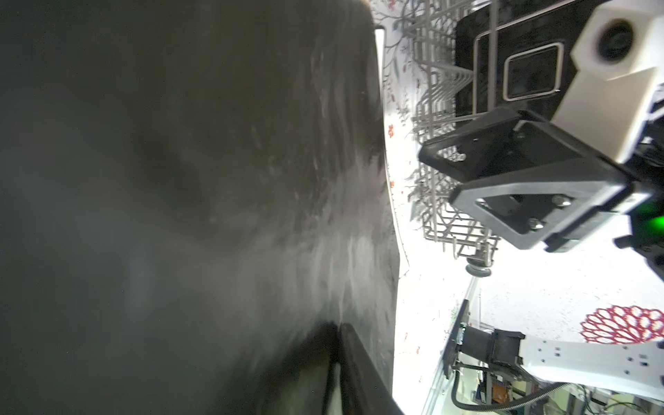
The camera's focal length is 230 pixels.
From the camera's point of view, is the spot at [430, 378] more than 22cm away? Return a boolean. True
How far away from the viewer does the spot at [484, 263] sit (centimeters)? 29.5cm.
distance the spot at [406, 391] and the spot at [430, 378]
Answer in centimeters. It comes to 12.4cm.
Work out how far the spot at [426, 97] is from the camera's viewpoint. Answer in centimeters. 34.7cm or so.
